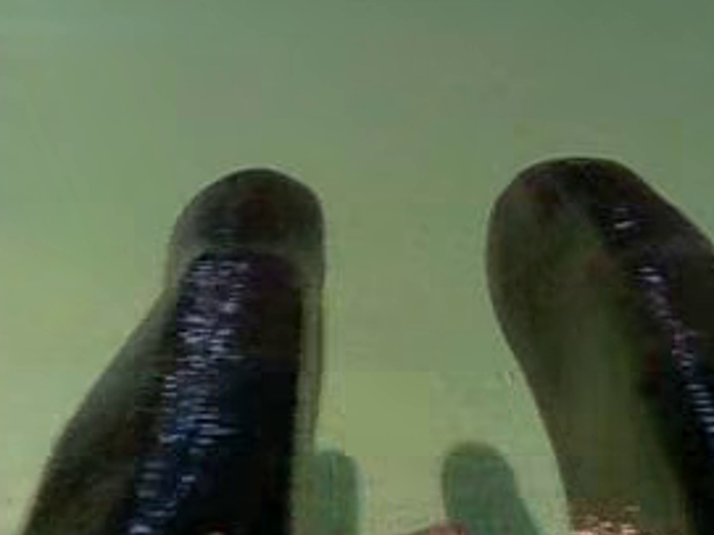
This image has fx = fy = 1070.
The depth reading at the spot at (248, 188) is 9.7 cm.
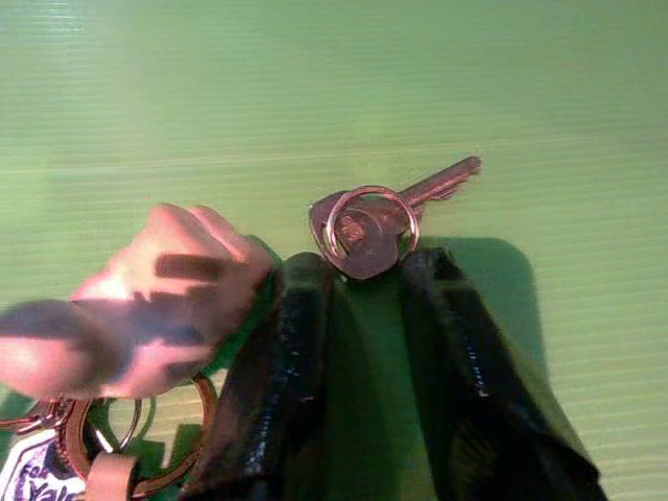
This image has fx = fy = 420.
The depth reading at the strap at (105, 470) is 8.3 cm.
